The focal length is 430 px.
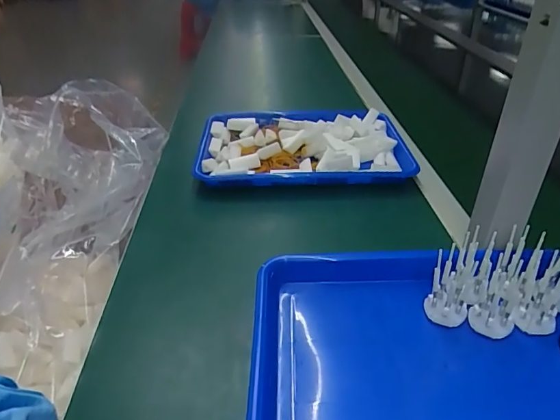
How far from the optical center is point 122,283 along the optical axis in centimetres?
47.8

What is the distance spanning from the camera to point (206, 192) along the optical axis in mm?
631

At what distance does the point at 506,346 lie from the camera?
14.95 inches

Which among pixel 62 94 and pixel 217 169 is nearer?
pixel 62 94

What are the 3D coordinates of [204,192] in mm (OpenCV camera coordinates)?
(-111, -25, 631)

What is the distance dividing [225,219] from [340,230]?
6.18 inches

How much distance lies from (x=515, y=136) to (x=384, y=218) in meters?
0.226

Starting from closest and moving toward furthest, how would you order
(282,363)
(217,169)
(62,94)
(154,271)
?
1. (282,363)
2. (154,271)
3. (62,94)
4. (217,169)

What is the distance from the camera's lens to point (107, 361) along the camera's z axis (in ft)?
1.334

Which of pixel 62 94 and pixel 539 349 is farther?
pixel 62 94

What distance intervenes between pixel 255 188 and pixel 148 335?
266mm

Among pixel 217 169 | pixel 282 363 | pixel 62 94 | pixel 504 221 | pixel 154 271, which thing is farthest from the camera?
pixel 217 169

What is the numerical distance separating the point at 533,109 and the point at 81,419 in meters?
0.468

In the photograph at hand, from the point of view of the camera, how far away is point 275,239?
1.798 ft

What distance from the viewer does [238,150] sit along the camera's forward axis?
0.690m

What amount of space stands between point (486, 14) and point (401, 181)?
2.376 metres

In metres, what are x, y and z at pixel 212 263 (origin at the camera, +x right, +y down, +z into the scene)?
(-0.077, 0.062, 0.495)

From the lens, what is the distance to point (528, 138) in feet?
1.274

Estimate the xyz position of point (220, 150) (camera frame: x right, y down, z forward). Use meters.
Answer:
(-0.097, -0.098, 0.704)

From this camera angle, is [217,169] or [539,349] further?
[217,169]

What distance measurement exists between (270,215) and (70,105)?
283 mm

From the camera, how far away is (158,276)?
1.586 feet

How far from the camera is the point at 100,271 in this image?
62.4cm
